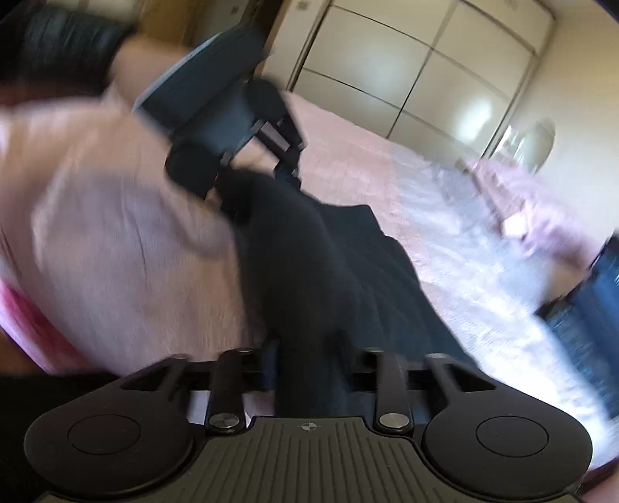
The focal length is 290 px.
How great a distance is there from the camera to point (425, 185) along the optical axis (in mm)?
886

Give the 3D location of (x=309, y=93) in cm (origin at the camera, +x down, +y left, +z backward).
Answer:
(-133.7, 3.4, -191.0)

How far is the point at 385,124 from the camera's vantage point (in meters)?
1.932

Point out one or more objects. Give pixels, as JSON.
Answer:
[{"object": "black garment", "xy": [310, 271]}]

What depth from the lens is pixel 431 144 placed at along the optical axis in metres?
1.931

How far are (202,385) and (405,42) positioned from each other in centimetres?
233.2

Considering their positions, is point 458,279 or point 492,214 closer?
point 458,279

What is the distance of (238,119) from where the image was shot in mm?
196

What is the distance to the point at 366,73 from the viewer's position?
1.747 meters

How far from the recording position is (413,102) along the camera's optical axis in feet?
5.883

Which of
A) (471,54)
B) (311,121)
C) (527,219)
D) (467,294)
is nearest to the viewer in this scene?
(467,294)

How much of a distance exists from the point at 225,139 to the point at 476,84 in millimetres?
2286

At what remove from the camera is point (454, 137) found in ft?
6.076

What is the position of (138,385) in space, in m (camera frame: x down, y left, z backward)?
(0.034, 0.050, -0.066)

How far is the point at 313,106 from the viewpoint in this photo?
4.110 feet

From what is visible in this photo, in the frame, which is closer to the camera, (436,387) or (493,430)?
(493,430)

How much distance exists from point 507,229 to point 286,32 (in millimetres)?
2082

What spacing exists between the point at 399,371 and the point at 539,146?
2104 mm
